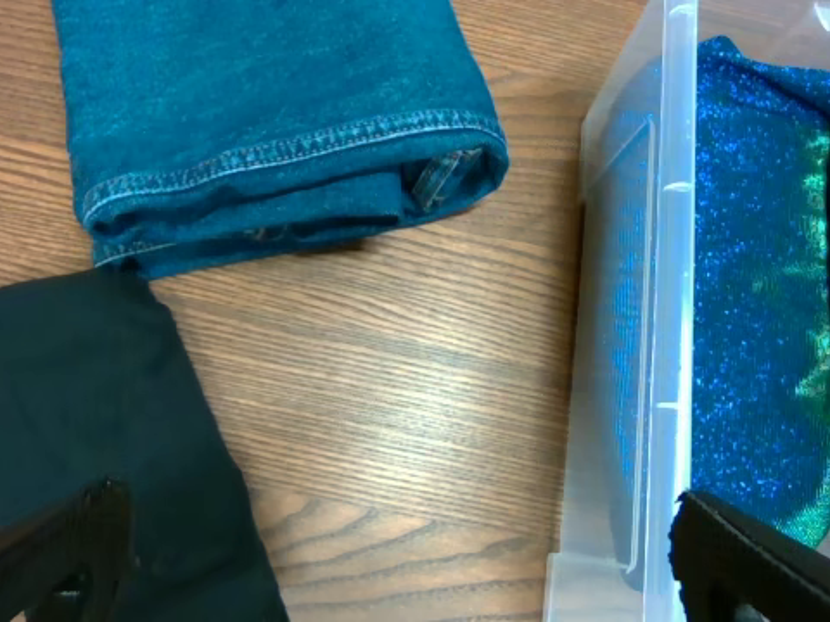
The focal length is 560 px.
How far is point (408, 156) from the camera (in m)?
0.266
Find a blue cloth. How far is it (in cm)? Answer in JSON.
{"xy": [284, 130], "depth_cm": 25.9}
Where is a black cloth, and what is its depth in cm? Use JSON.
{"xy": [76, 387], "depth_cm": 25.4}
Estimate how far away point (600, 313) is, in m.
0.286
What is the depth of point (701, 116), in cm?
28.4
